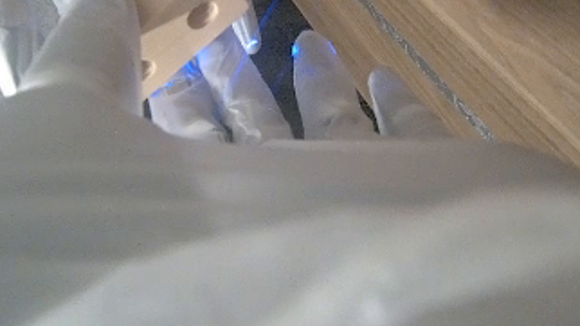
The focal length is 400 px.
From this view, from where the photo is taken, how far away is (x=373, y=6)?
1.240 ft

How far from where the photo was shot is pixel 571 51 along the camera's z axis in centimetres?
18.4

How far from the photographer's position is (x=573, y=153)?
22.7 cm

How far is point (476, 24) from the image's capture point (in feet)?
0.79

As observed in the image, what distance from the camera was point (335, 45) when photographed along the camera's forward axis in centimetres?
61.7

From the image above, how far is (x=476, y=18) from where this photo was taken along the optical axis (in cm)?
23.6
